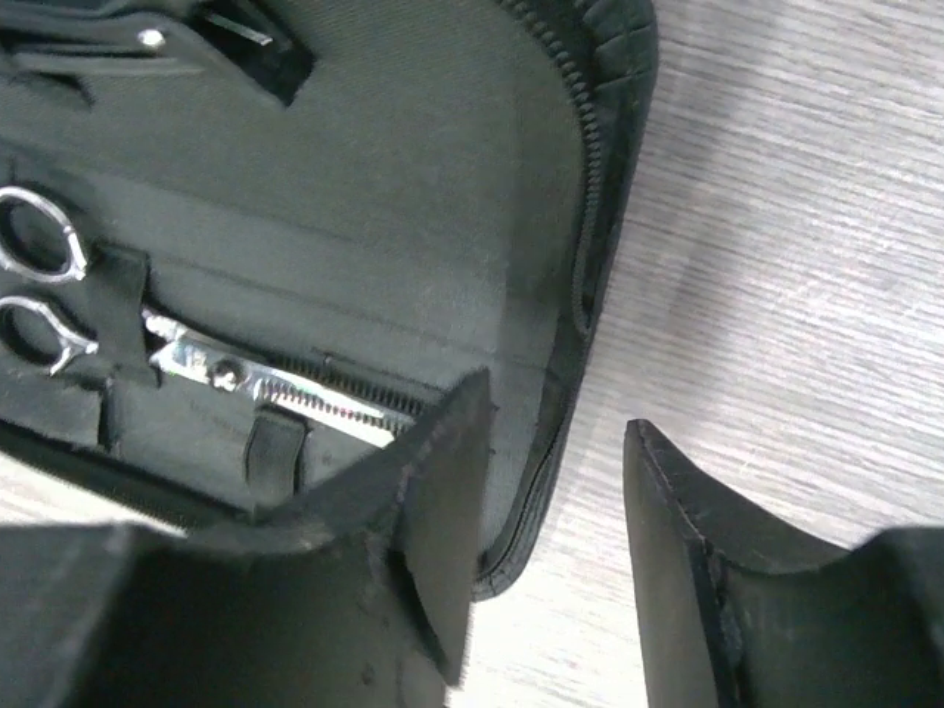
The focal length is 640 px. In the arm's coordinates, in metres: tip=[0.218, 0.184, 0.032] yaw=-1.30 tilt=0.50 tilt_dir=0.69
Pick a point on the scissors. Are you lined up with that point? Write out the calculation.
Scissors: at (196, 357)
Spot straight below the gripper: (564, 396)
Offset right in the picture ≈ -0.103 m
Offset up in the picture ≈ 0.003 m
Picture right, in the arm's axes = (cos(yaw), sin(yaw)) = (cos(-1.30), sin(-1.30)) = (0.267, -0.964)
Picture up, in the arm's axes = (-sin(yaw), cos(yaw)) = (0.964, 0.267)
Move = offset right × picture right + offset up × picture up = -0.103 × (0.267, -0.964) + 0.003 × (0.964, 0.267) = (-0.025, 0.100) m
New position = tip + move = (0.218, 0.184) + (-0.025, 0.100) = (0.193, 0.284) m
Distance to move = √((-0.025)² + 0.100²) = 0.103 m
Lined up (within 0.02 m)? 0.103 ≥ 0.02, so no
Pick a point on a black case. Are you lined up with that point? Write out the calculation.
Black case: at (339, 183)
Spot straight below the gripper: (564, 396)
Offset right in the picture ≈ -0.052 m
Offset up in the picture ≈ 0.052 m
Picture right, in the arm's axes = (cos(yaw), sin(yaw)) = (cos(-1.30), sin(-1.30)) = (0.267, -0.964)
Picture up, in the arm's axes = (-sin(yaw), cos(yaw)) = (0.964, 0.267)
Move = offset right × picture right + offset up × picture up = -0.052 × (0.267, -0.964) + 0.052 × (0.964, 0.267) = (0.036, 0.064) m
New position = tip + move = (0.218, 0.184) + (0.036, 0.064) = (0.254, 0.248) m
Distance to move = √(0.036² + 0.064²) = 0.073 m
Lined up (within 0.02 m)? 0.073 ≥ 0.02, so no
